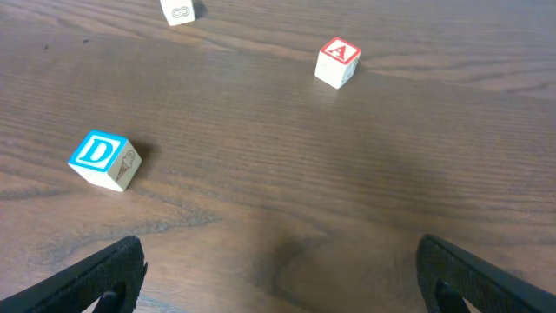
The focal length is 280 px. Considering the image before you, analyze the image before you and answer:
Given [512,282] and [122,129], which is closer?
[512,282]

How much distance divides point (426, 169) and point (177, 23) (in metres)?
0.300

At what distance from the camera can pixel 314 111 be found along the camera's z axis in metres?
0.263

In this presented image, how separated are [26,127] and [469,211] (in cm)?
37.0

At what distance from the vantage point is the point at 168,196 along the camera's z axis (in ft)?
0.695

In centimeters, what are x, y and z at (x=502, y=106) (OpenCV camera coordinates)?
(22.6, -4.8, 27.8)

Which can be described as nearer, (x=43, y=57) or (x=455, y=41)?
(x=43, y=57)

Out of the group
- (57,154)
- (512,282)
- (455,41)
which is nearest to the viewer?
(512,282)

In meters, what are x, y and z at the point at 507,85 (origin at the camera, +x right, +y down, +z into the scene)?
(0.245, -0.073, 0.294)

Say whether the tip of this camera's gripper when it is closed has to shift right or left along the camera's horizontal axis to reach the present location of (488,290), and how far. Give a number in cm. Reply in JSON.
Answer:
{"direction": "right", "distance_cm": 4.7}

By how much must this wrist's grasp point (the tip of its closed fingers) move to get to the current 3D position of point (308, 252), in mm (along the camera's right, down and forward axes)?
(23, 33, 101)

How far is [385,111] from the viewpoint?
267 mm

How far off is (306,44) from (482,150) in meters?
0.202

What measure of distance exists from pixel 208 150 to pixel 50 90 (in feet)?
0.540

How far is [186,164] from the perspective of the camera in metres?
0.227

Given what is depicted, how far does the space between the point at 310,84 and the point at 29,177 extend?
249mm

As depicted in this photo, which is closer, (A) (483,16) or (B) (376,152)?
(B) (376,152)

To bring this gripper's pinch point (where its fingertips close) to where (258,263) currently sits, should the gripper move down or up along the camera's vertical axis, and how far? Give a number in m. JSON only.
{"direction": "down", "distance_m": 0.039}

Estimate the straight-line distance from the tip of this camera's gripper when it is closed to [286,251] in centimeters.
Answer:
10.6

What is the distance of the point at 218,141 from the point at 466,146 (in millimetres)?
220

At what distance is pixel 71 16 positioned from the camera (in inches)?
12.46

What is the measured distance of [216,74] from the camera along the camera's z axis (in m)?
0.281

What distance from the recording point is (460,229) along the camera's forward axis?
0.690ft

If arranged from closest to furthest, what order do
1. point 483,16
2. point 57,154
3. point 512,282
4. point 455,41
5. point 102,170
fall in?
point 512,282 → point 102,170 → point 57,154 → point 455,41 → point 483,16

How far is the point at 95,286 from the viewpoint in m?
0.075

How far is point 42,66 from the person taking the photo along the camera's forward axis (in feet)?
0.900

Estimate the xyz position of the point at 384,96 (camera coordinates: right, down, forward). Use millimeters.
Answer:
(107, -58, 277)
